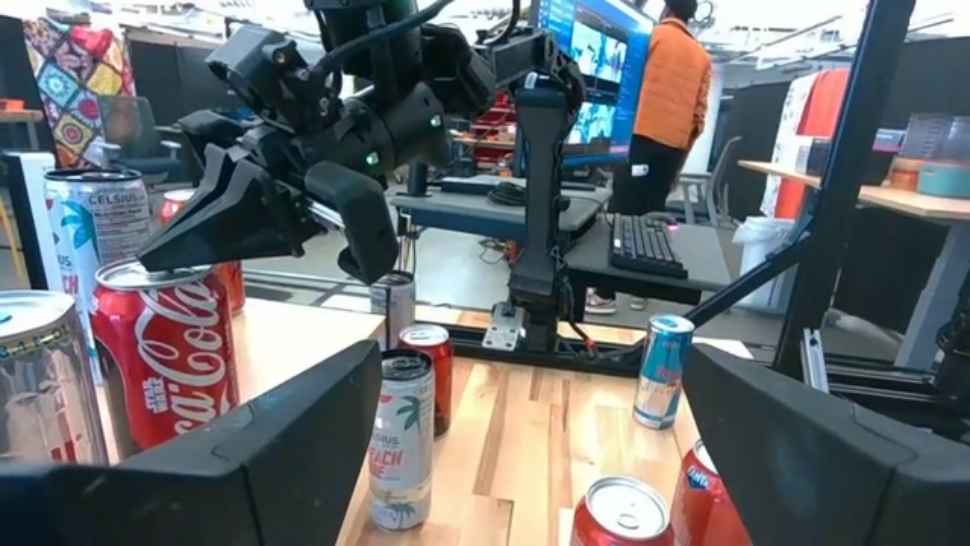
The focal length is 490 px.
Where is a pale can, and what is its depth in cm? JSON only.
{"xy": [672, 328], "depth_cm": 57.7}
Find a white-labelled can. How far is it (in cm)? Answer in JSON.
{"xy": [391, 290], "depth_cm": 58.5}
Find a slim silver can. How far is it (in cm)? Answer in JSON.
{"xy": [52, 431], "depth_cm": 17.7}
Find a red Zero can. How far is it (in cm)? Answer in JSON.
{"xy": [159, 319], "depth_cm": 23.8}
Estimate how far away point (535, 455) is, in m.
0.544
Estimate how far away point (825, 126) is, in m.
3.454
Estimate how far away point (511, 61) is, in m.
0.458
